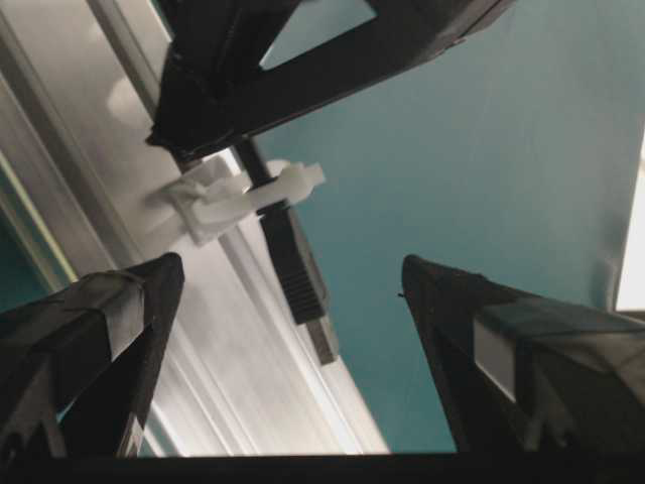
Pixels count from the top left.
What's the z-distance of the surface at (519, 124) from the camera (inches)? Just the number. 12.8
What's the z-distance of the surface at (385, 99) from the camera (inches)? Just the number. 10.6
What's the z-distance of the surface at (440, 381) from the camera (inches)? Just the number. 5.5
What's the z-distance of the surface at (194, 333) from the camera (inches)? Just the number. 6.9
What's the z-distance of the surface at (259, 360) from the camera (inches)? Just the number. 7.3
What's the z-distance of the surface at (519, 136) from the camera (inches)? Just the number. 12.8
